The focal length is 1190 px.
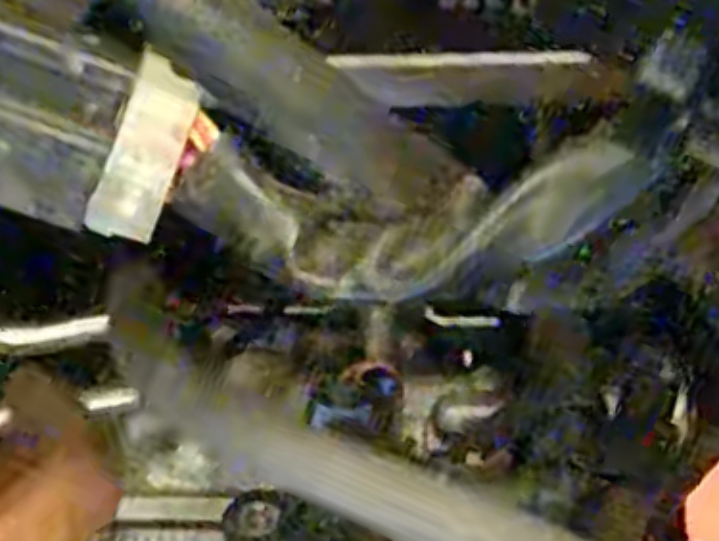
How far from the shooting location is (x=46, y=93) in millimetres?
154

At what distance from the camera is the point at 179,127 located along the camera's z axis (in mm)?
159

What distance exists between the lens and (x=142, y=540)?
300 mm

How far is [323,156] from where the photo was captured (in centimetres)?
16.4

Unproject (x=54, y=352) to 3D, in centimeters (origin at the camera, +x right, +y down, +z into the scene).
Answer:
(-7.2, 1.9, 28.4)

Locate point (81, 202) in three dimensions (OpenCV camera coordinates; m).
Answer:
(-0.036, -0.009, 0.159)

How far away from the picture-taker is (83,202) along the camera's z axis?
0.159 m

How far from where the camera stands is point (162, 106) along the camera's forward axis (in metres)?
0.158

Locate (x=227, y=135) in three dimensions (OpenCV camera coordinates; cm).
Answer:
(-1.8, -1.8, 16.2)

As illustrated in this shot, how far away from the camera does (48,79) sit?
6.03 inches

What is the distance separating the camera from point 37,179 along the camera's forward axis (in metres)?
0.157

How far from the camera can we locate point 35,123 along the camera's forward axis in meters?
0.155
